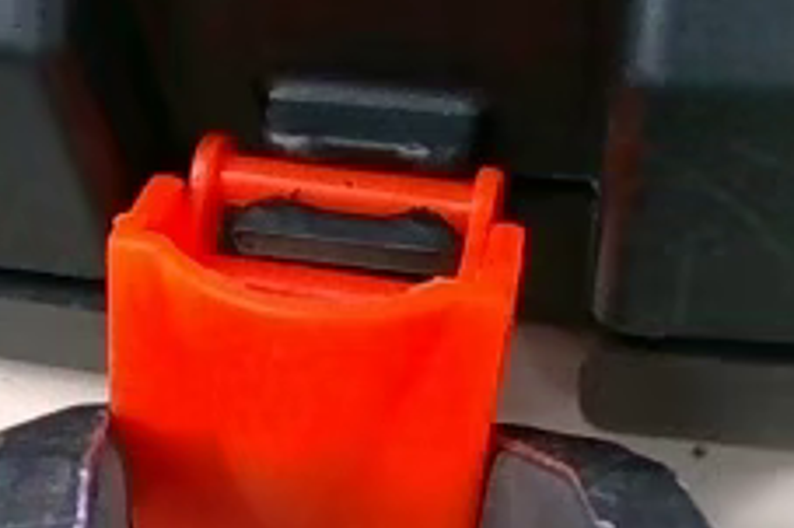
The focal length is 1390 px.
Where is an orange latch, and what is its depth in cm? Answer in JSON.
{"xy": [306, 407], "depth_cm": 9.6}
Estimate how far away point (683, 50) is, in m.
0.08
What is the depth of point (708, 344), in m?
0.11
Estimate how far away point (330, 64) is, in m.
0.10
